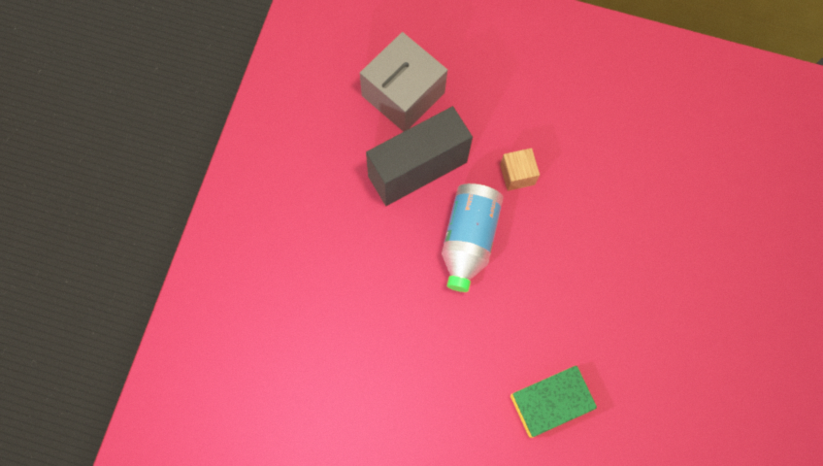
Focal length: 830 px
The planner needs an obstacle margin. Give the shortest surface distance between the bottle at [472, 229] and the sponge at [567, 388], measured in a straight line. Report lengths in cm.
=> 14.7 centimetres
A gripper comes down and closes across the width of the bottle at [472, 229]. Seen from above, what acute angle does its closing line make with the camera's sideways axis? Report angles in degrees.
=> 11 deg
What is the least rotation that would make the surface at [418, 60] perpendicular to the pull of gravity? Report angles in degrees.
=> 0 deg
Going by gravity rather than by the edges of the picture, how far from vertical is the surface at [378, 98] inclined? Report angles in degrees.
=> 0 deg
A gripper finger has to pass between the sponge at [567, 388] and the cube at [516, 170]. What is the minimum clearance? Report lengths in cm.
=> 26.5 centimetres
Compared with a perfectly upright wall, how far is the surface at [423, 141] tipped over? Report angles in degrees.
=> 90 deg
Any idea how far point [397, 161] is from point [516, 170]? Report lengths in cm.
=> 17.7 centimetres
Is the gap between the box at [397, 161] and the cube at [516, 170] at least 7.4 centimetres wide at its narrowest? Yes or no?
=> no
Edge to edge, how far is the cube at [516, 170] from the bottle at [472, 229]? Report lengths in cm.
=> 2.5 centimetres
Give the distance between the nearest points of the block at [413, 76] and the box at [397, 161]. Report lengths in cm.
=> 3.3 centimetres
